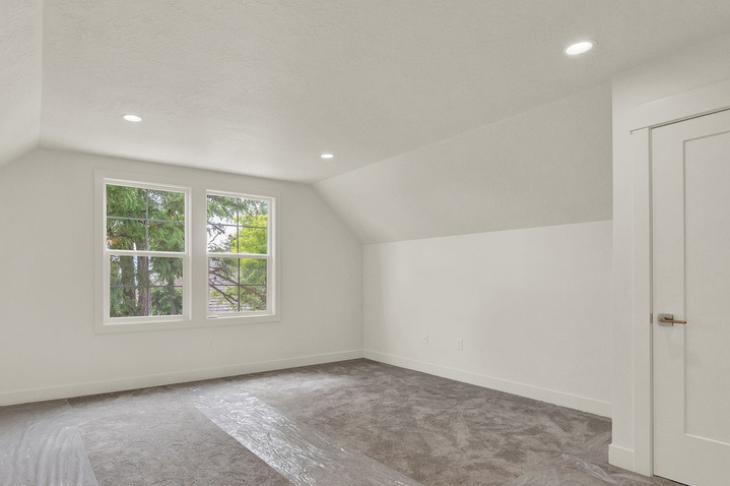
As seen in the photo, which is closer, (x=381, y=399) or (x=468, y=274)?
(x=381, y=399)

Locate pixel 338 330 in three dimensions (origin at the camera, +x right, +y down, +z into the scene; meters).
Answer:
(-0.40, 1.25, 6.14)

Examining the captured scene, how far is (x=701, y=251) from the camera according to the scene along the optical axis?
2726 millimetres

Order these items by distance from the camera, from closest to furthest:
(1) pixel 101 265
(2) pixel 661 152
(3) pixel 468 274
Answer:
(2) pixel 661 152
(1) pixel 101 265
(3) pixel 468 274

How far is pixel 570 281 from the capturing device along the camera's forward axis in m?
4.29

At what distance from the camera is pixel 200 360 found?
4780mm

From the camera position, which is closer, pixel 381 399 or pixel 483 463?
pixel 483 463

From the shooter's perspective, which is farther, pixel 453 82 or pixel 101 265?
pixel 101 265

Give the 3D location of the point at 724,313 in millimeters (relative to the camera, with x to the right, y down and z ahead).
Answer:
(1909, 397, 2633)

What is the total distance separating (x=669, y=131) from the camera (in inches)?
113

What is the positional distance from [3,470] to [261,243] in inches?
141

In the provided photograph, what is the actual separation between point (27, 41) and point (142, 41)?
1.73ft

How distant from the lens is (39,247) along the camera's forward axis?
387 cm

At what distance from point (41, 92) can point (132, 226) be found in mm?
2027

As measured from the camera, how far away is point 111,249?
435 centimetres

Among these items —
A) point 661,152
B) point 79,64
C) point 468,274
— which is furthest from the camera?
point 468,274

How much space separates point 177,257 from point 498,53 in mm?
3782

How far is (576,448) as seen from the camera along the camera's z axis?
3.12 metres

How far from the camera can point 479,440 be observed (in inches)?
126

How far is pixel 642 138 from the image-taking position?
295 cm

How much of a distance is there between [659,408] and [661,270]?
807mm

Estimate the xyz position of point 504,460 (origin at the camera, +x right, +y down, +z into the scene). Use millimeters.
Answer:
(875, 1405, 2883)

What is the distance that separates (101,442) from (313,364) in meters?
3.18
